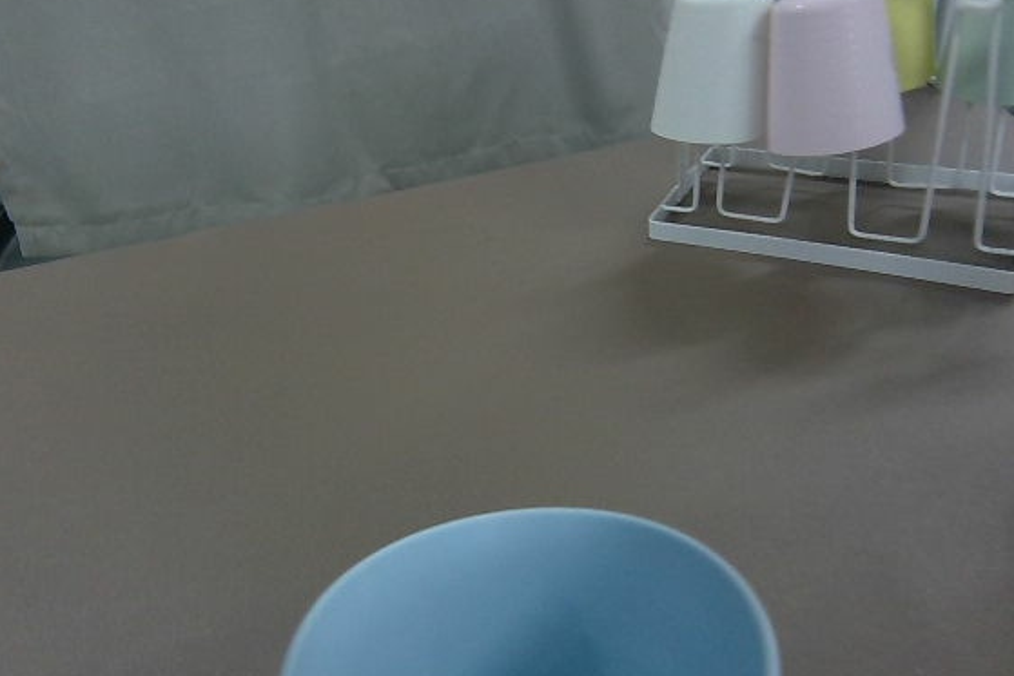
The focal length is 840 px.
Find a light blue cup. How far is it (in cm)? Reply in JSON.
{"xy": [588, 629], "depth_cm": 21.1}
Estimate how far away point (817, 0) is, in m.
0.456
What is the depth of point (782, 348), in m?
0.473
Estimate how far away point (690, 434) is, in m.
0.428
